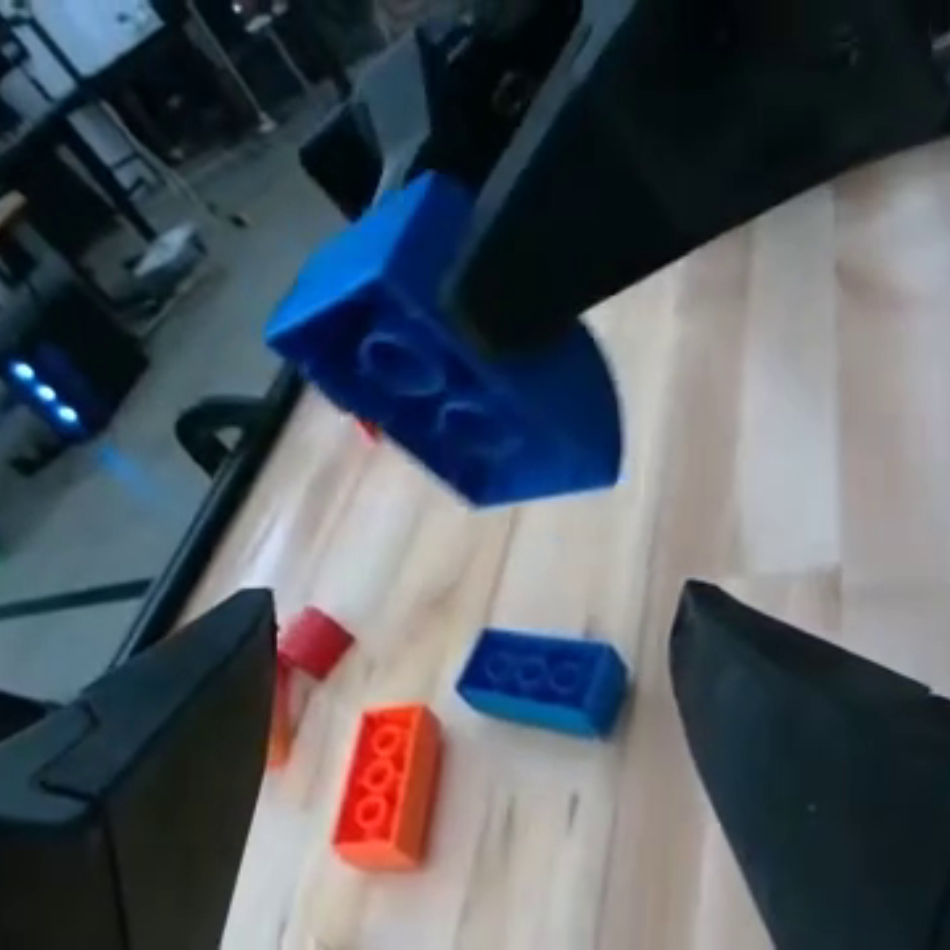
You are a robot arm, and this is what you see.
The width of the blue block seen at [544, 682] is 1.3 in.
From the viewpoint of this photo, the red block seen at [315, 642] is 17.8 in away.
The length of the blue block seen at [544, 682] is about 2.7 in.
